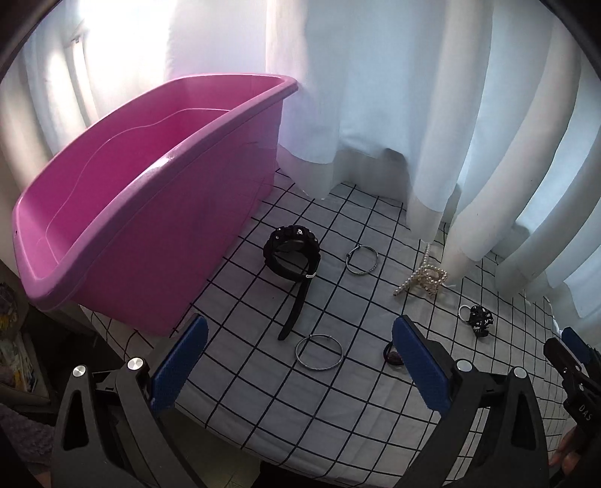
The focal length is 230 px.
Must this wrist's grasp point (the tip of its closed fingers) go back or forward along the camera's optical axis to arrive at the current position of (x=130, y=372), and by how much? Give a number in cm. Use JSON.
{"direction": "back", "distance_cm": 7.5}

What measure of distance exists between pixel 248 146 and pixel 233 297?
0.176 m

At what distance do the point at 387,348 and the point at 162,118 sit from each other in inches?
19.16

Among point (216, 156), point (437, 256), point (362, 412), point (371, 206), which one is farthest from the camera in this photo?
point (371, 206)

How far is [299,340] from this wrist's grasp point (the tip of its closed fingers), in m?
0.134

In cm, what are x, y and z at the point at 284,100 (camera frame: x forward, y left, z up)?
(26.5, 2.2, 20.5)

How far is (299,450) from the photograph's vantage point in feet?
0.572

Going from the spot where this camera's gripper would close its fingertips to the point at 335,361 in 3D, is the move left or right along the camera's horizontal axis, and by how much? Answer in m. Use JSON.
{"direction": "right", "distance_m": 0.039}

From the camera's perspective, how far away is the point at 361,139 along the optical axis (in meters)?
0.337

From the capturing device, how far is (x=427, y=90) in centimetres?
21.0

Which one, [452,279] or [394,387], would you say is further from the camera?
[452,279]

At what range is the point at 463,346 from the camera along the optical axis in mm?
245

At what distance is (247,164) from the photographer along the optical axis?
24.4cm

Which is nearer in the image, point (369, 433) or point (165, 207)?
point (165, 207)

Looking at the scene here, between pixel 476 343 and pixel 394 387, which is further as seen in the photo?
pixel 476 343

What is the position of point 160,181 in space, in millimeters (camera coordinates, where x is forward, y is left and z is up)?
(118, 85, 43)

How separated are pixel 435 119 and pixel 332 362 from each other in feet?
1.009

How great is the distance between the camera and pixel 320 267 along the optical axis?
0.990 ft

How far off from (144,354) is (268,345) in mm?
158

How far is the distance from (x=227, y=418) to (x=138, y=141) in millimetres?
411

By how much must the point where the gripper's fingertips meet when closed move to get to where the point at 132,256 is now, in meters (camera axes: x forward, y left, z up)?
(0.002, 0.119, 0.031)

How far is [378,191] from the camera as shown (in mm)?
387

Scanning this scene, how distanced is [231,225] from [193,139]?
0.156 m

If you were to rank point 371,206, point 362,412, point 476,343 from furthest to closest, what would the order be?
point 371,206 → point 476,343 → point 362,412

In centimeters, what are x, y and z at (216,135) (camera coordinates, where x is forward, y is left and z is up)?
(14.6, 6.2, 8.5)

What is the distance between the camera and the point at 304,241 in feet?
0.912

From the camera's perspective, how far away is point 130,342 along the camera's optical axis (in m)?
0.219
